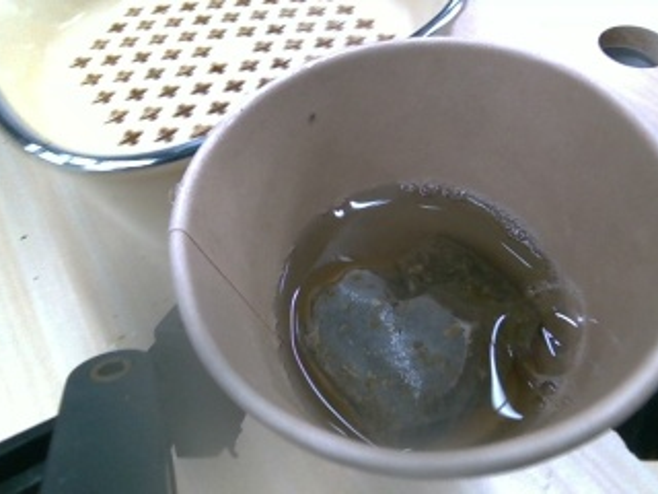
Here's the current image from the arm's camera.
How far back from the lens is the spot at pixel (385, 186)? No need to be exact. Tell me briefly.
Its depth is about 12 centimetres.
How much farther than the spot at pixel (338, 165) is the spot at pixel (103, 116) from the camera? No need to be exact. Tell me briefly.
That's about 4 centimetres.
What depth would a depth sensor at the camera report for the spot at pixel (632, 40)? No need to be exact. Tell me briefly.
About 31 centimetres.
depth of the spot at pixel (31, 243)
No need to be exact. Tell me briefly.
I'd estimate 26 centimetres.
